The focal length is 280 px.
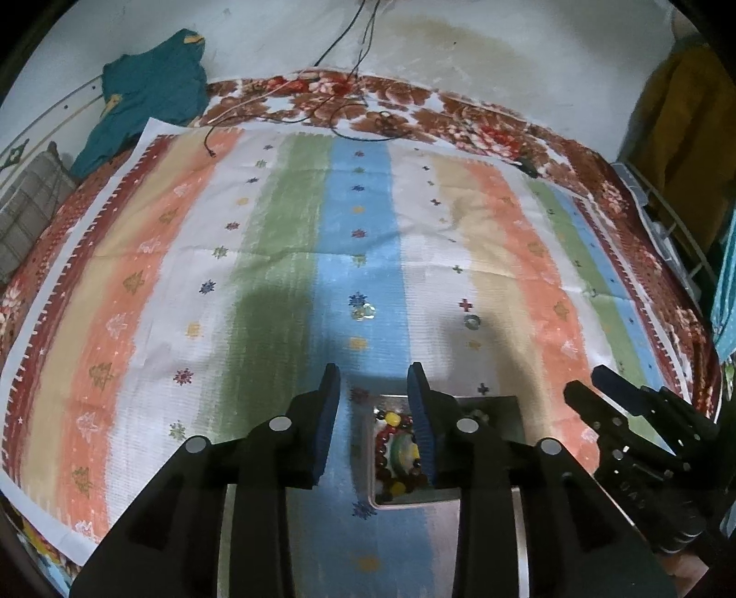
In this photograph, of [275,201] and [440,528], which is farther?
[275,201]

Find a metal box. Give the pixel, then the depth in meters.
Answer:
(488, 410), 0.240 meters

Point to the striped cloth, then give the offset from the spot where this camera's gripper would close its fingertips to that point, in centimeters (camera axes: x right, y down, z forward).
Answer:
[276,258], offset (-12.5, -9.4, 21.9)

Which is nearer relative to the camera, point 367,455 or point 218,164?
point 367,455

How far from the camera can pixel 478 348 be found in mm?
330

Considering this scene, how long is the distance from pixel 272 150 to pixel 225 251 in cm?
28.8

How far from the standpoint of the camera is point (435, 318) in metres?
0.34

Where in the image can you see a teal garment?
[152,92]

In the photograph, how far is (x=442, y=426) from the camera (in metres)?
0.08

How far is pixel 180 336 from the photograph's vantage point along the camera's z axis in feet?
0.86

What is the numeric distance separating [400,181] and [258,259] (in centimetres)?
30.7

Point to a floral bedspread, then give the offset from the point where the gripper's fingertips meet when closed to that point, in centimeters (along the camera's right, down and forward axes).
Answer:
[460, 124], offset (26.6, -57.8, 57.5)

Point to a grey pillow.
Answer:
(28, 207)

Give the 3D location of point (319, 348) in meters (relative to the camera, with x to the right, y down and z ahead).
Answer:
(-0.056, 0.048, 0.294)

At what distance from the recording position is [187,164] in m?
0.44

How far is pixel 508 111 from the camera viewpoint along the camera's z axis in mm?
781

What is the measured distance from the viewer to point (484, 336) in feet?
1.12

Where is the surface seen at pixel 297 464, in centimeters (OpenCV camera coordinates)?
(-2.1, 4.4, 6.6)

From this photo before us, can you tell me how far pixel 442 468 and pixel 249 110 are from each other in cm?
85.4

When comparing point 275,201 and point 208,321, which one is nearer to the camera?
point 208,321

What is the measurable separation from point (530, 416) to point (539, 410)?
0.064 ft

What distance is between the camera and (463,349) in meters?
0.33
